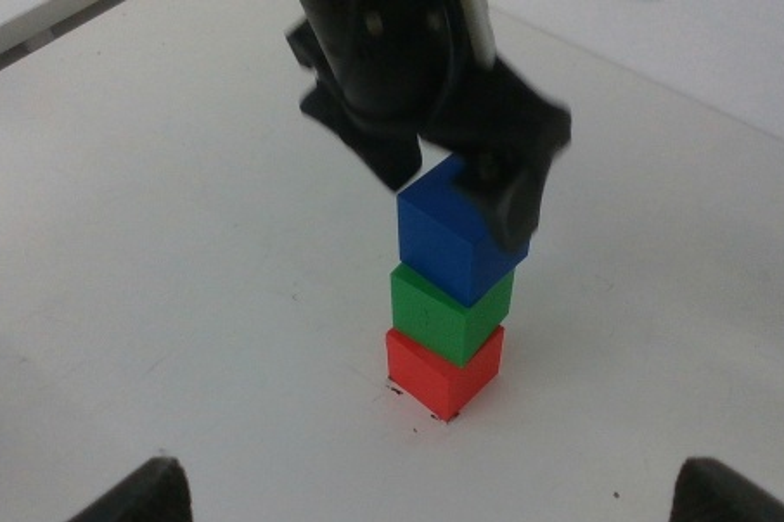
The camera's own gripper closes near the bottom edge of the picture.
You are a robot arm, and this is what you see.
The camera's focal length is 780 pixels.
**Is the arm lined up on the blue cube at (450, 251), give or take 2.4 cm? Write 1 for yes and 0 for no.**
0

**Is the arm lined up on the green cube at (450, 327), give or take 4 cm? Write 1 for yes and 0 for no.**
0

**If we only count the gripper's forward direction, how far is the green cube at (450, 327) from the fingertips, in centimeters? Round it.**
28

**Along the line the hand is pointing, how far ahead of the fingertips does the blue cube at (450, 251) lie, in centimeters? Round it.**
26

